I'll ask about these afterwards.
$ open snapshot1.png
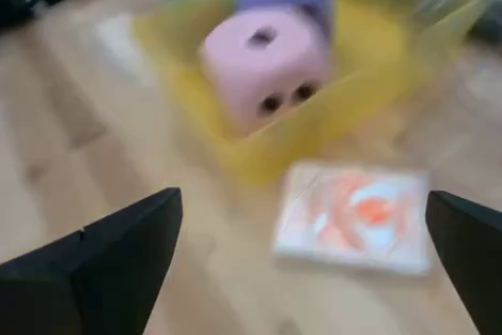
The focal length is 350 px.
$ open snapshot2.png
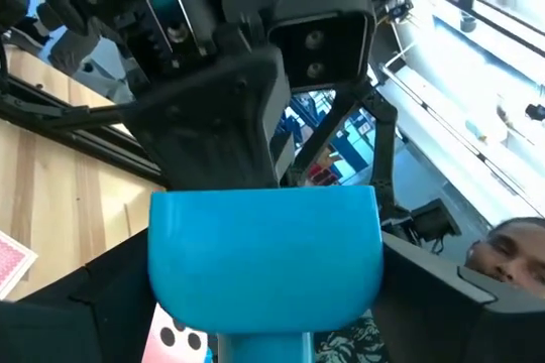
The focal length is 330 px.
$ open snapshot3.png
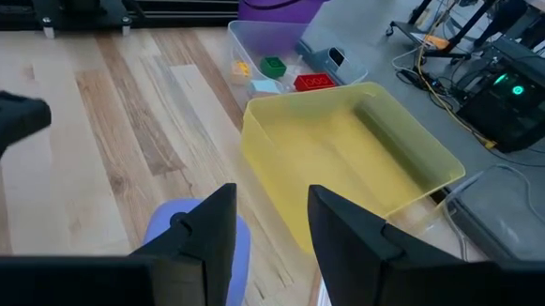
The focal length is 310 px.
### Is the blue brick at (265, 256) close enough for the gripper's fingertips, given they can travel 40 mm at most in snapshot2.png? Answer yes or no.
Yes

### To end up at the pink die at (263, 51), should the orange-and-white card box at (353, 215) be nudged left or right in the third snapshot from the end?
left

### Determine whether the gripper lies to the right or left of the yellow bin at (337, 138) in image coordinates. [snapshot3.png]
left

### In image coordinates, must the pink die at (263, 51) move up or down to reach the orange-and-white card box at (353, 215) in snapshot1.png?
down

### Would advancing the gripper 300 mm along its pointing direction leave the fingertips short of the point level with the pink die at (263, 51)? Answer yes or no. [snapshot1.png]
No

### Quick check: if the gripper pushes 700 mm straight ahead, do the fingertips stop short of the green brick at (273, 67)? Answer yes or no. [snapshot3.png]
No

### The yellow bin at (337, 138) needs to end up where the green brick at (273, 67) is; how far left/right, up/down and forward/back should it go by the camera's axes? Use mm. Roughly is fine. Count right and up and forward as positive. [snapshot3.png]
-94, 120, 43

